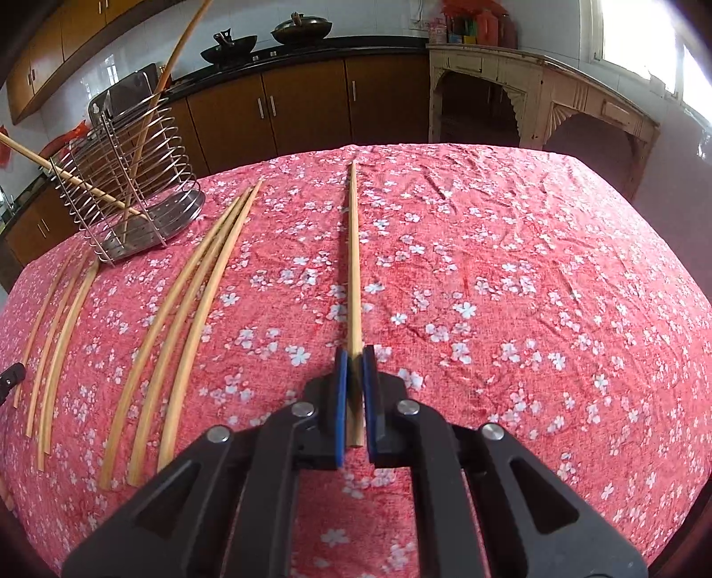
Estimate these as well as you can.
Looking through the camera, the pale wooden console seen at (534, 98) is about 0.439m away.
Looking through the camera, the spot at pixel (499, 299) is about 0.147m away.
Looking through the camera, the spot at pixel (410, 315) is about 0.144m away.
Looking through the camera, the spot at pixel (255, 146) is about 1.135m away.
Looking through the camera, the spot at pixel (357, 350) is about 0.128m away.
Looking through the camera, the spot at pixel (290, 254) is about 0.183m away.
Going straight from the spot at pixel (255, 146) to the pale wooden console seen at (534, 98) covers 1.181m.
